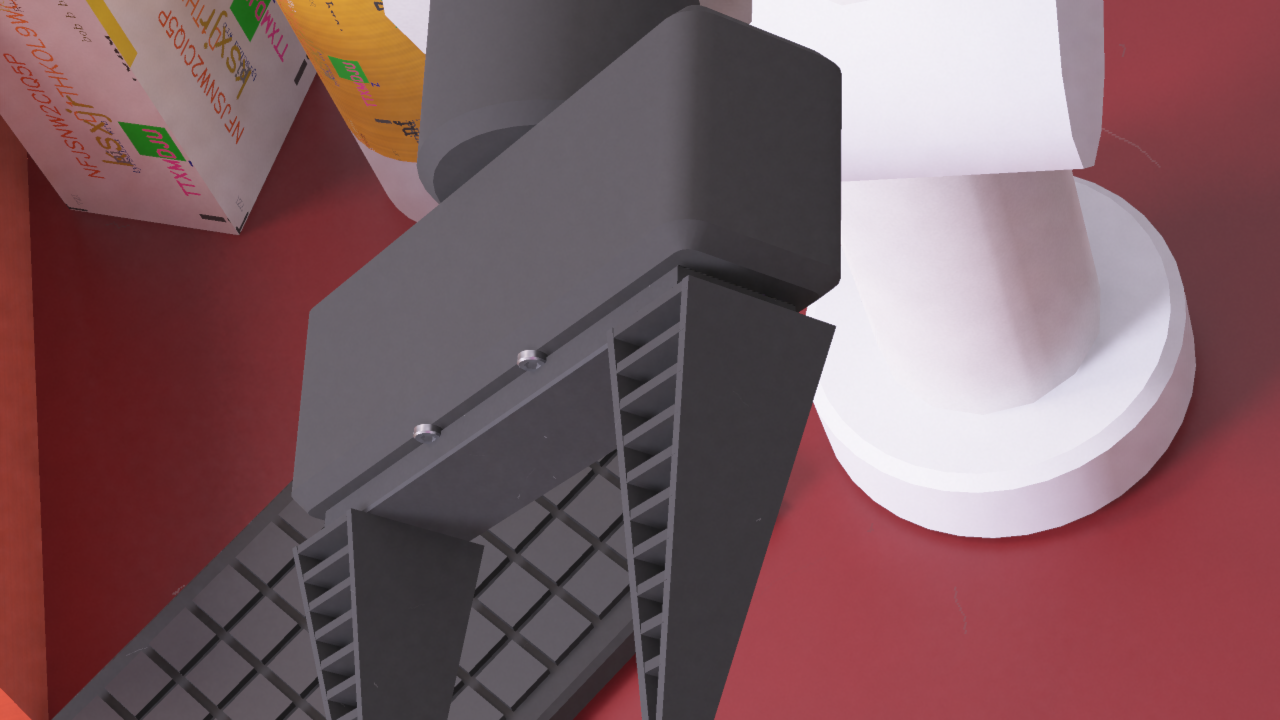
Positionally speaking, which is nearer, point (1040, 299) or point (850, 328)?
point (1040, 299)

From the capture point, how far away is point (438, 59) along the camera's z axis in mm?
501

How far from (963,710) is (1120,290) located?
0.436 ft

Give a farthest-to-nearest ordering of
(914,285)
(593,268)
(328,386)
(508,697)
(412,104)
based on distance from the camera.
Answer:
(412,104), (508,697), (914,285), (328,386), (593,268)

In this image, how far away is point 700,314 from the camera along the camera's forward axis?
42.7cm

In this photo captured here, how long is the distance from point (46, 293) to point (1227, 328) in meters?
0.409

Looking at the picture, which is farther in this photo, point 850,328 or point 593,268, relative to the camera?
point 850,328

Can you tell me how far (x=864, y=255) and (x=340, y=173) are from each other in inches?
10.67

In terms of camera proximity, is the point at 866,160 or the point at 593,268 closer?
the point at 593,268

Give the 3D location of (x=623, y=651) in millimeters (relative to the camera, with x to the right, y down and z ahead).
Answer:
(-5, 87, 875)

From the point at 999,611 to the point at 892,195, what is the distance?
15.3 centimetres

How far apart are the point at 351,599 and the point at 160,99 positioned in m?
0.484

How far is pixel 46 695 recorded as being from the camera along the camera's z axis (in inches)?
36.63

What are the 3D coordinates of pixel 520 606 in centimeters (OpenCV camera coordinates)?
(-3.6, 7.4, 88.2)

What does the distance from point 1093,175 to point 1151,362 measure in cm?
10.3

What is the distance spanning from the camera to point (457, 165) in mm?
498

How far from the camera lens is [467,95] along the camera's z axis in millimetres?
490

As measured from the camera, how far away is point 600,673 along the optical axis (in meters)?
0.872

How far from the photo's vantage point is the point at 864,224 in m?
0.788

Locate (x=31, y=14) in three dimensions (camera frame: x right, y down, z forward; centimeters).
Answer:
(-19.3, -11.0, 92.9)

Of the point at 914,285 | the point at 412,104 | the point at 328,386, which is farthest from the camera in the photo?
the point at 412,104

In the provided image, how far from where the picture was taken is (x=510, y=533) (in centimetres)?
89.8

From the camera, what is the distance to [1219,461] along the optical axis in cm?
86.6
